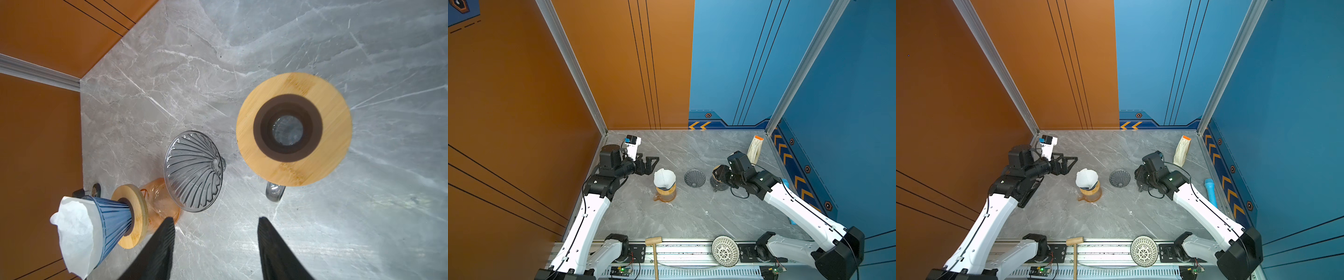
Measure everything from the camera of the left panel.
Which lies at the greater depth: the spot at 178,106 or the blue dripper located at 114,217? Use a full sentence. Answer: Checking the spot at 178,106 against the blue dripper located at 114,217, the farther from the camera turns out to be the spot at 178,106.
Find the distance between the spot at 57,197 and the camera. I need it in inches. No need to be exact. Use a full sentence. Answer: The spot at 57,197 sits 21 in from the camera.
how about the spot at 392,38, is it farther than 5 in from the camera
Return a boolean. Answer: True
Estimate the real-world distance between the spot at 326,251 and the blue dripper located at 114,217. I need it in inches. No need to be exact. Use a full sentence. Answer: The distance from the spot at 326,251 to the blue dripper located at 114,217 is 12 in.
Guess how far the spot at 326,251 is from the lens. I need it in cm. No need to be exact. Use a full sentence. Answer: The estimated depth of the spot at 326,251 from the camera is 21 cm.
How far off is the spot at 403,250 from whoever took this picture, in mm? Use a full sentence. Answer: The depth of the spot at 403,250 is 178 mm.
